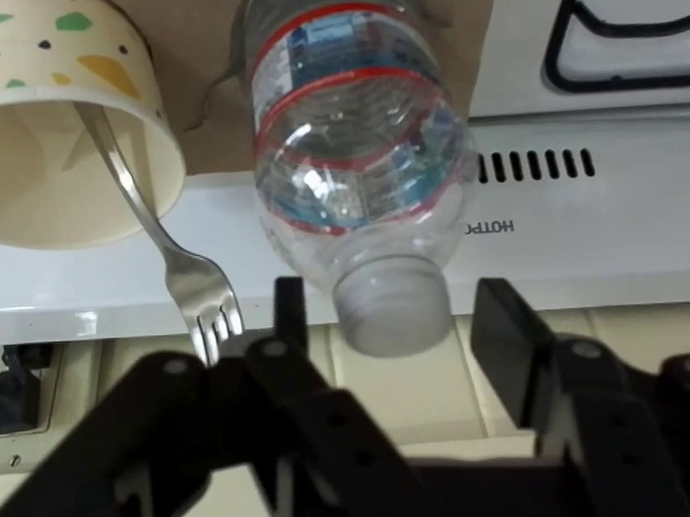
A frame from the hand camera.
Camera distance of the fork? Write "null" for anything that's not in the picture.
Around 23.8 centimetres
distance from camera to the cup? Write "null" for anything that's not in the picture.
Around 17.8 centimetres
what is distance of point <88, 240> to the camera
Around 24.2 centimetres
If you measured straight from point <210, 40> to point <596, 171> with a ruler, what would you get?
Around 27.3 centimetres
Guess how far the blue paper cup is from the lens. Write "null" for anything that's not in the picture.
null
